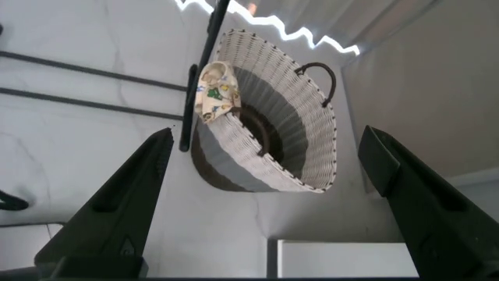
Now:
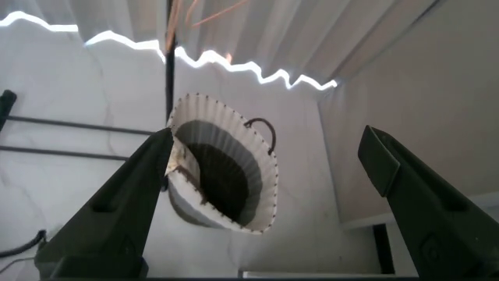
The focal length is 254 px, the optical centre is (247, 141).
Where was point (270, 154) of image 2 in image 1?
[325, 106]
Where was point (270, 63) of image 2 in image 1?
[297, 19]
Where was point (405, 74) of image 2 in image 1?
[454, 34]
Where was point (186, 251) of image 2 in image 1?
[212, 218]
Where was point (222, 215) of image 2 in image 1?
[283, 169]
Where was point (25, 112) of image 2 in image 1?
[13, 47]
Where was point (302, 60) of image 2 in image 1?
[330, 19]
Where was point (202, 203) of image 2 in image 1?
[258, 154]
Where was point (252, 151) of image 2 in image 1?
[296, 104]
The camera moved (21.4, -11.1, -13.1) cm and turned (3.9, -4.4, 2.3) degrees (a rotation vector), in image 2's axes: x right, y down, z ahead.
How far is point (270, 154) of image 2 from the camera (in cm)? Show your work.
In image 1: (325, 106)
Lens distortion: small
Without the rotation = (325, 106) rotated by (-3.9, 4.4, -2.3) degrees = (345, 119)
Shift in x = 345 - 270 = 75 px
Pixels from centre = 345 - 247 = 98 px
Depth = (focal length * move right - pixels from centre * move ahead) / shift = (254 * 21.4 - 98 * (-13.1)) / 75 = (5435.6 - (-1283.8)) / 75 = 6719.4 / 75 = 89.6 cm
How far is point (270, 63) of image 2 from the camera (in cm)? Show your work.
In image 1: (297, 19)
Lens distortion: small
Without the rotation = (297, 19) rotated by (-3.9, 4.4, -2.3) degrees = (311, 36)
Shift in x = 311 - 270 = 41 px
Pixels from centre = 311 - 247 = 64 px
Depth = (focal length * move right - pixels from centre * move ahead) / shift = (254 * 21.4 - 64 * (-13.1)) / 41 = (5435.6 - (-838.4)) / 41 = 6274 / 41 = 153.0 cm
